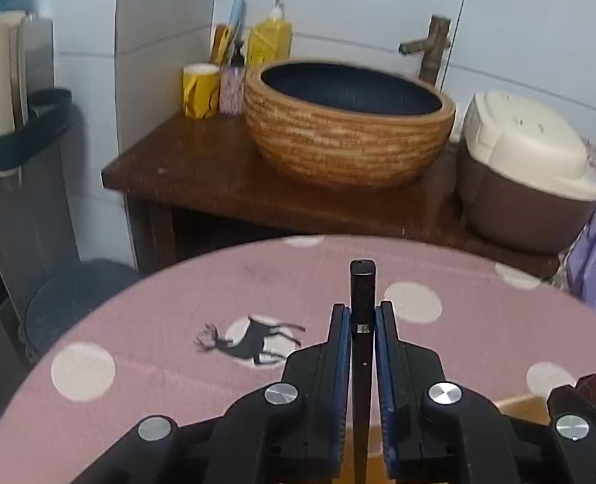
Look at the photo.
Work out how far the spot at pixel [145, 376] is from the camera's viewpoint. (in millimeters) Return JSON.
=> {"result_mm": 364}
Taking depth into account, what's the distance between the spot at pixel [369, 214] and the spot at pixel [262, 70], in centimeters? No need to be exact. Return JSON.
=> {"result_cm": 34}
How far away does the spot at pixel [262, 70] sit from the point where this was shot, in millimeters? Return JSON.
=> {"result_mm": 715}
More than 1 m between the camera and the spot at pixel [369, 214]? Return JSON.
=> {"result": false}
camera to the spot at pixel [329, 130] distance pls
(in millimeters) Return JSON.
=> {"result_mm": 569}
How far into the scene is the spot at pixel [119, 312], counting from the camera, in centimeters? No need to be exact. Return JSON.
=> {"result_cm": 42}
